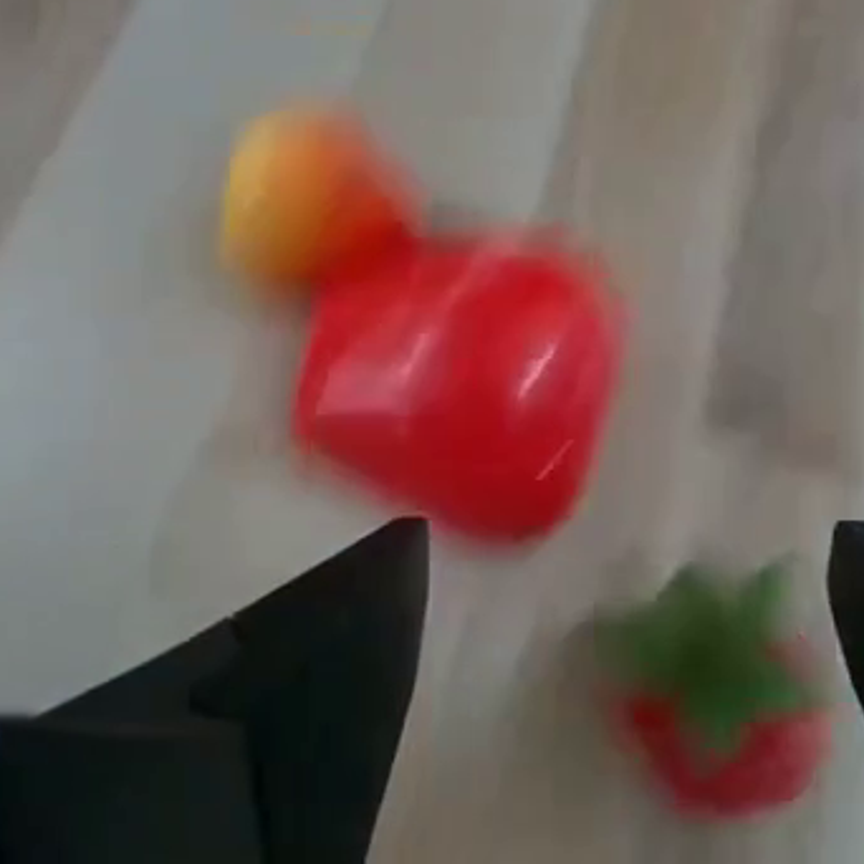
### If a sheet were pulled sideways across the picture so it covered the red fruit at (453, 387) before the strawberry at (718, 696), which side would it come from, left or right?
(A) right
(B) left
B

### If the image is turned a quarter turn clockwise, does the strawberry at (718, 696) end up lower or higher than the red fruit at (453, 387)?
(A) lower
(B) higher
A

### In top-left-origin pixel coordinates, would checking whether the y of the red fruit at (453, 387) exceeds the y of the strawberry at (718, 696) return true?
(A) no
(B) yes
A

